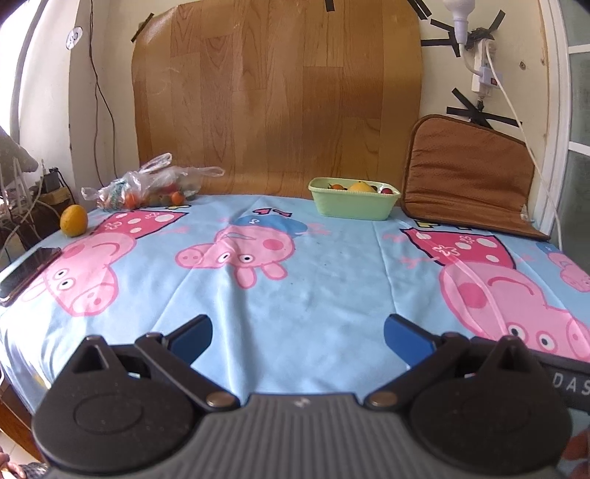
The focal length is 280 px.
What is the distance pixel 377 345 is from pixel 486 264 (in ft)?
0.813

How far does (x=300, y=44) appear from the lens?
49.3cm

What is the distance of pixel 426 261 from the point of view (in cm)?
34.6

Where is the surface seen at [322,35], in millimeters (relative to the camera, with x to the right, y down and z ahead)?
(46, -492, 475)

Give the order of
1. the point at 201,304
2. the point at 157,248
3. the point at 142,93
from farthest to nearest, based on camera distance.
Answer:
the point at 142,93 → the point at 157,248 → the point at 201,304

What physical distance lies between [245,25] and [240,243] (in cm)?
54.3

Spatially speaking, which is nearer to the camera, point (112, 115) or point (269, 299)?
point (269, 299)

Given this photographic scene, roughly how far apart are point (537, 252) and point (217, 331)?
0.547 metres

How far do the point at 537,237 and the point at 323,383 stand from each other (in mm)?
576

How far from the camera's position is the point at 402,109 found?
532mm

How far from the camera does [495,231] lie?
1.510 ft

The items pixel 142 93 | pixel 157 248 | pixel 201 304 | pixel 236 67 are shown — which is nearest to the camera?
pixel 201 304

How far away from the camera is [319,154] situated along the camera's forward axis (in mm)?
624

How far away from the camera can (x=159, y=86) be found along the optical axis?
22.49 inches

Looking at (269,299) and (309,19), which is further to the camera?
(309,19)

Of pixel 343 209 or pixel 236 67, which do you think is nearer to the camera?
pixel 343 209

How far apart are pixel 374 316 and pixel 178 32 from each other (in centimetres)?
78.4

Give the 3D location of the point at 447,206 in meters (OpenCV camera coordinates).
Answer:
(0.346, -0.109, 0.583)

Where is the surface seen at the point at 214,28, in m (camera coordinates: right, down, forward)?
(-0.218, -0.559, 0.485)

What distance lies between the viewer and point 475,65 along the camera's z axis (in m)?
0.429

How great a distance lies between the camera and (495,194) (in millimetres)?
571

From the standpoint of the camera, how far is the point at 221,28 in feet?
1.595

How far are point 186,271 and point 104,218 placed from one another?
13.92 inches
